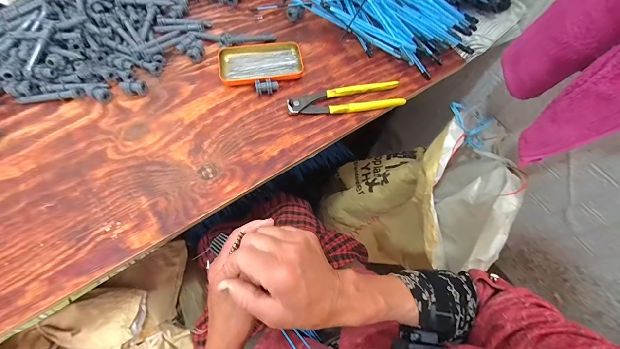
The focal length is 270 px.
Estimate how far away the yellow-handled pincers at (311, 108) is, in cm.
46.4
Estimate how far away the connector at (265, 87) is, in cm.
46.4
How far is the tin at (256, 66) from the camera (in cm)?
48.3
